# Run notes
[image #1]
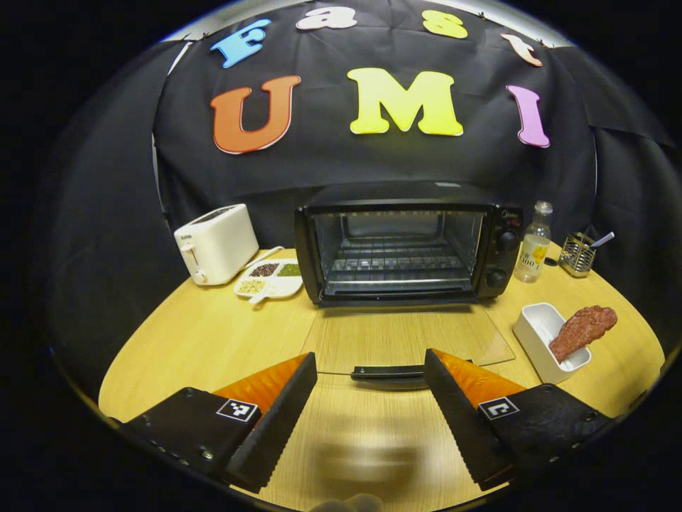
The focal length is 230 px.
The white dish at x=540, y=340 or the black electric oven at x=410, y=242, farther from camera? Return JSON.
{"result": "black electric oven"}

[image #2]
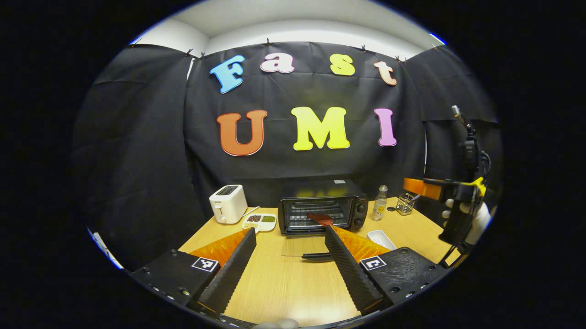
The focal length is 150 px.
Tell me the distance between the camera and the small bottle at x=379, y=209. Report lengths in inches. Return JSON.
{"result_in": 21.1}

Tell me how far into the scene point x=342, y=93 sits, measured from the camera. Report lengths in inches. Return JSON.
{"result_in": 29.9}

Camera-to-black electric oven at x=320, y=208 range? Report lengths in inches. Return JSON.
{"result_in": 26.3}

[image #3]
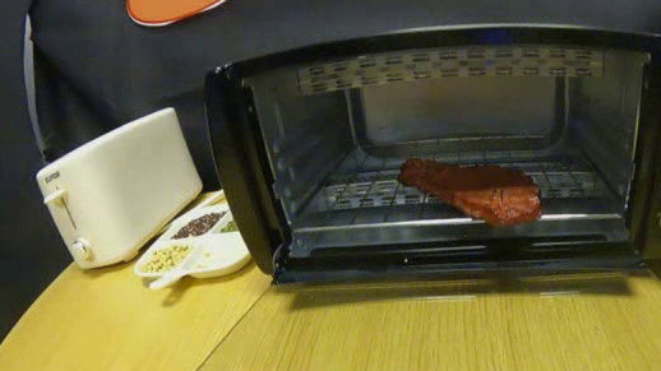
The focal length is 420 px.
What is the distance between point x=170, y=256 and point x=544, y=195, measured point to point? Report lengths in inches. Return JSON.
{"result_in": 14.3}

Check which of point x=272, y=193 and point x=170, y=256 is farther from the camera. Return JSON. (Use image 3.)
{"result": "point x=170, y=256"}

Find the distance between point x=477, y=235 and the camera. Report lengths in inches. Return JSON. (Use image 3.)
{"result_in": 10.0}

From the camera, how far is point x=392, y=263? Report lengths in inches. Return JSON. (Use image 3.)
{"result_in": 10.6}

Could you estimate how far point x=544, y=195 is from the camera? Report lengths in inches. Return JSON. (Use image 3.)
{"result_in": 10.7}

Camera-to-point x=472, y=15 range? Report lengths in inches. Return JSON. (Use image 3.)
{"result_in": 20.2}

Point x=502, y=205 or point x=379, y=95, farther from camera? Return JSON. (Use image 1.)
{"result": "point x=379, y=95"}

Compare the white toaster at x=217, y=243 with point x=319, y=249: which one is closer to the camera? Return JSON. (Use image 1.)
{"result": "point x=319, y=249"}

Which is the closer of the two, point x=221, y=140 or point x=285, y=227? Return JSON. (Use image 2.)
{"result": "point x=285, y=227"}

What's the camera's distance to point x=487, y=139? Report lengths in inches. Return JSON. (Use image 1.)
{"result_in": 19.7}

